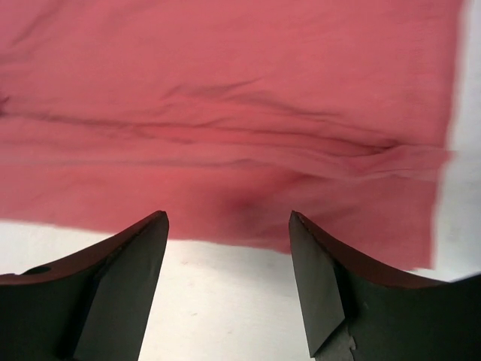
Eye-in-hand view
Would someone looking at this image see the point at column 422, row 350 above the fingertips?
No.
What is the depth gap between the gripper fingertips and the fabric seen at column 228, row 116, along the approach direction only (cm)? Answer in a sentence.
Moving straight along its axis, the tool tip reaches the level of the fabric seen at column 228, row 116 after 10.6 cm.
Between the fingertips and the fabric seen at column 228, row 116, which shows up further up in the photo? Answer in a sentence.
In the photo, the fabric seen at column 228, row 116 appears further up.
